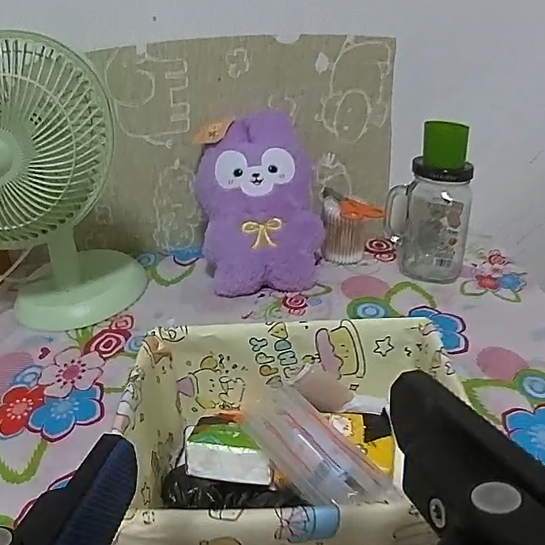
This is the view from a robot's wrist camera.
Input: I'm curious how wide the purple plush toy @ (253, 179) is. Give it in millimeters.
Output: Somewhere near 119 millimeters.
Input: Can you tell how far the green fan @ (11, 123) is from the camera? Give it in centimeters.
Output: About 33.7 centimeters.
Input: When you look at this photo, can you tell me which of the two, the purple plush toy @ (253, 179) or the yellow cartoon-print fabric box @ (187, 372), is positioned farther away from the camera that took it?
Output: The purple plush toy is farther.
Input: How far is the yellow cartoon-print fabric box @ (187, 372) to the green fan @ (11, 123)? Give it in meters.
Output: ~0.261 meters
